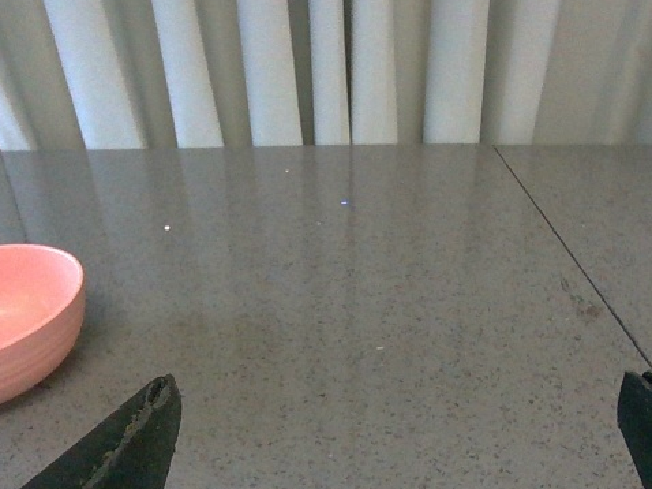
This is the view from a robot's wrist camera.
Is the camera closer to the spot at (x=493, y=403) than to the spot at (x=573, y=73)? Yes
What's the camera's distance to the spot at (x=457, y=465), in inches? 10.6 inches
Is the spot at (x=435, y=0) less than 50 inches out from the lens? Yes
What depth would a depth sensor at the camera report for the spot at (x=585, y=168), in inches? 24.9 inches
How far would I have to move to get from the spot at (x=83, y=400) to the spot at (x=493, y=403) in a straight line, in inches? 9.4 inches
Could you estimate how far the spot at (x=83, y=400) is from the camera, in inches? 12.6 inches
